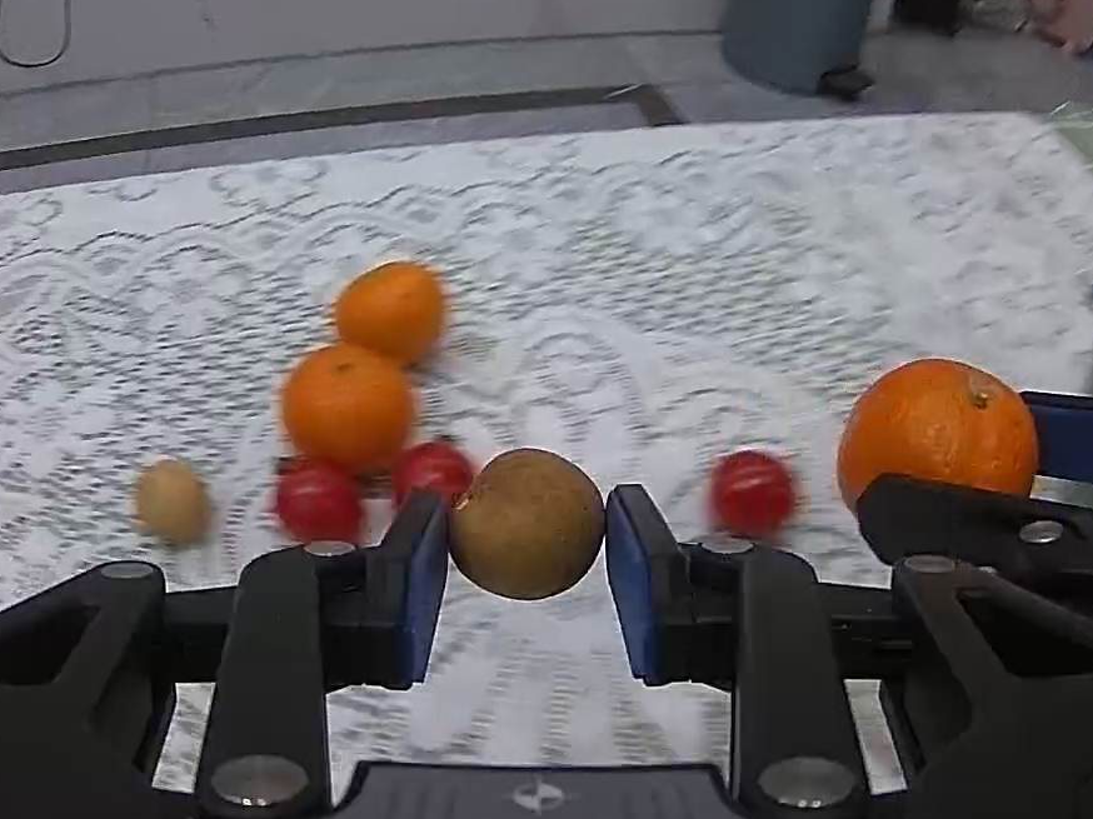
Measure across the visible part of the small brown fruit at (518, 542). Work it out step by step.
Physical size ≈ 2.5 cm
Edge pixels: (484, 589), (575, 466)
Size in pixels = sqrt((575 - 484)^2 + (589 - 466)^2) = 153 px
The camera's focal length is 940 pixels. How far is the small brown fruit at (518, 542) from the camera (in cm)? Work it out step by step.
Depth = focal length * physical size / size in pixels = 940 * 2.5 / 153 = 15.4 cm
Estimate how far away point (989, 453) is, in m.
0.167
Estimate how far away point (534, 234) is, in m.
0.447
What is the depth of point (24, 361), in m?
0.351
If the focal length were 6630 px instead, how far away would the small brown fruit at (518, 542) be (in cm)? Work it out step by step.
Depth = focal length * physical size / size in pixels = 6630 * 2.5 / 153 = 108.3 cm
